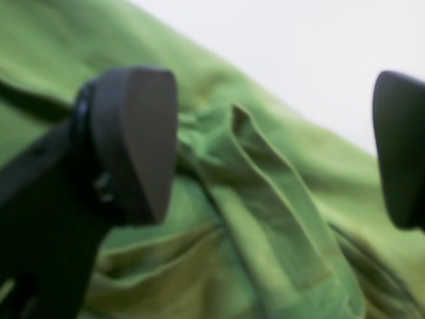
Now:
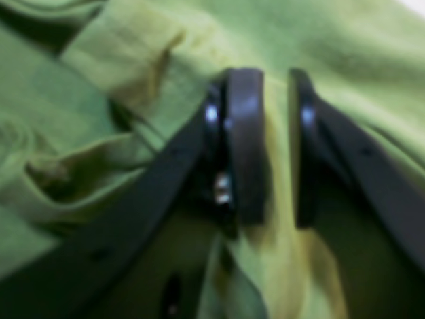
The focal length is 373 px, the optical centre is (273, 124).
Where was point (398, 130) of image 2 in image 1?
[335, 224]
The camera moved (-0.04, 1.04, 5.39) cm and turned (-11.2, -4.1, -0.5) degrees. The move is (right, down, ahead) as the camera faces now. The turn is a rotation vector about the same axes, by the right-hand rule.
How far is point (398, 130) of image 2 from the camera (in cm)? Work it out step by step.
Match in image 1: (335, 224)
Lens distortion: small
Corrected for the turn = (335, 224) rotated by (11.2, 4.1, 0.5) degrees = (360, 150)
Shift in x = 360 - 398 = -38 px
Pixels from centre = 360 - 273 = 87 px
Depth = (focal length · move right - pixels from centre · move ahead) / shift = (373 · (-0.04) - 87 · 5.39) / (-38) = (-14.92 - 468.93) / (-38) = -483.85 / (-38) = 12.7 cm
